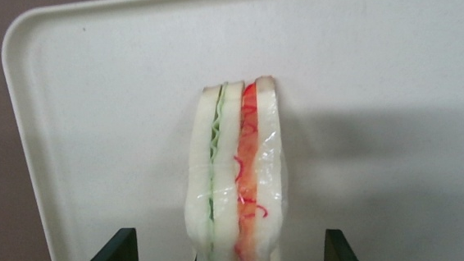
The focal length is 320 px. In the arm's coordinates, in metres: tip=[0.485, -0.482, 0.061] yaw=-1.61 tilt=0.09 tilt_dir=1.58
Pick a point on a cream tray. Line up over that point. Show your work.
Cream tray: at (386, 53)
Where the gripper would land: (233, 233)
Gap right in the image ≈ 0.088 m
Gap up in the image ≈ 0.092 m
Image right, in the arm's axes = (cos(yaw), sin(yaw)) = (cos(-1.61), sin(-1.61)) = (-0.039, -0.999)
Image up, in the arm's axes = (-sin(yaw), cos(yaw)) = (0.999, -0.039)
Move = gap right * image right + gap up * image up = 0.088 * (-0.039, -0.999) + 0.092 * (0.999, -0.039) = (0.088, -0.091) m
New position = tip + move = (0.485, -0.482) + (0.088, -0.091) = (0.573, -0.573) m
Length of the move = sqrt(0.088^2 + (-0.091)^2) = 0.127 m
Lined up to begin with (within 0.02 m)? 0.127 >= 0.02, so no
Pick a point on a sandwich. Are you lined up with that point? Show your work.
Sandwich: at (238, 176)
Where the gripper would land: (233, 233)
Gap right in the image ≈ 0.003 m
Gap up in the image ≈ 0.030 m
Image right, in the arm's axes = (cos(yaw), sin(yaw)) = (cos(-1.61), sin(-1.61)) = (-0.039, -0.999)
Image up, in the arm's axes = (-sin(yaw), cos(yaw)) = (0.999, -0.039)
Move = gap right * image right + gap up * image up = 0.003 * (-0.039, -0.999) + 0.030 * (0.999, -0.039) = (0.030, -0.004) m
New position = tip + move = (0.485, -0.482) + (0.030, -0.004) = (0.515, -0.486) m
Length of the move = sqrt(0.030^2 + (-0.004)^2) = 0.030 m
Lined up (within 0.02 m)? 0.030 >= 0.02, so no
